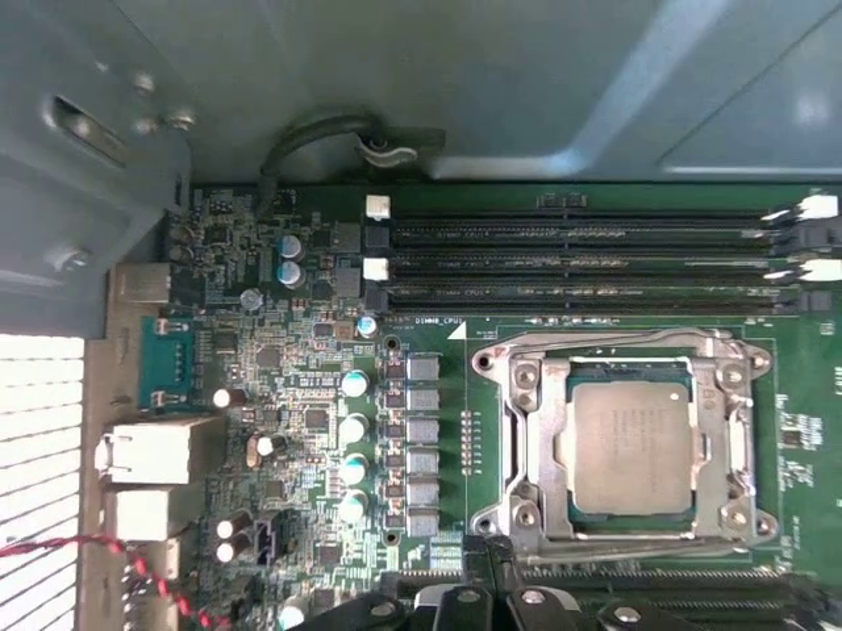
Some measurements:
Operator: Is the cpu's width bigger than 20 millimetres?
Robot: Yes
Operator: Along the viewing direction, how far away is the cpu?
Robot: ~169 millimetres
